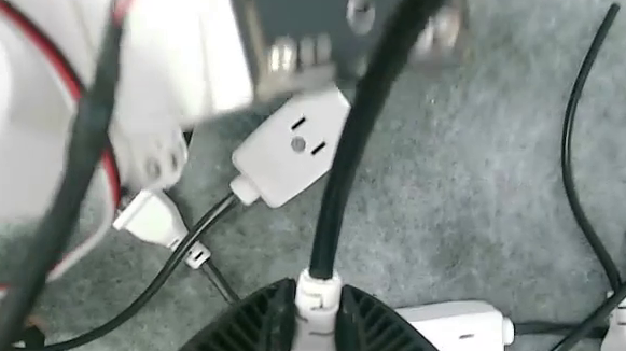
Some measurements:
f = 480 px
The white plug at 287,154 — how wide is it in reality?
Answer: 3.1 cm
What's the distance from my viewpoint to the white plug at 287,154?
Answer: 19.6 cm
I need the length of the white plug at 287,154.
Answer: 5.8 cm
